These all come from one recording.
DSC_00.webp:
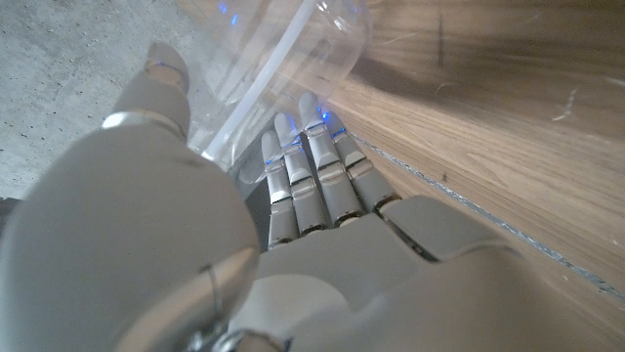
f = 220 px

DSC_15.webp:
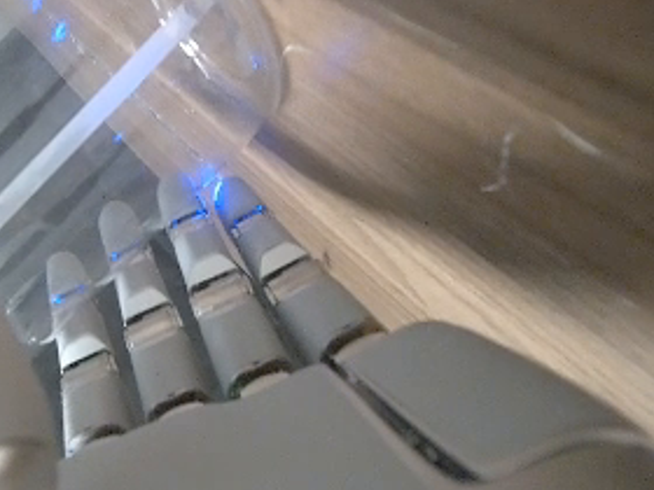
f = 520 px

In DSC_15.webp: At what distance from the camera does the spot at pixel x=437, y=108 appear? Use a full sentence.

The estimated depth of the spot at pixel x=437, y=108 from the camera is 111 mm.

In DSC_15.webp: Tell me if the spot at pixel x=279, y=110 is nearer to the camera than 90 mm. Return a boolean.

False

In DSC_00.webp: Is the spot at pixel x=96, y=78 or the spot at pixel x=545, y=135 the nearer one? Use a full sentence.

Of the spot at pixel x=545, y=135 and the spot at pixel x=96, y=78, the one nearer the lens is the spot at pixel x=545, y=135.

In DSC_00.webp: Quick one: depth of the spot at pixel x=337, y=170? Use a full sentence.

Relative to the camera, the spot at pixel x=337, y=170 sits at a depth of 117 mm.

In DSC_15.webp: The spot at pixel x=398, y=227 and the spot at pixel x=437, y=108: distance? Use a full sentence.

The spot at pixel x=437, y=108 lies at a distance from the spot at pixel x=398, y=227 of about 58 mm.

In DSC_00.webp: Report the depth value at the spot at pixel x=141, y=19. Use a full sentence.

The spot at pixel x=141, y=19 sits 581 mm from the camera.

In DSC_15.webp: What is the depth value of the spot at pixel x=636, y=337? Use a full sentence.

Seen from the camera, the spot at pixel x=636, y=337 lies at a depth of 119 mm.

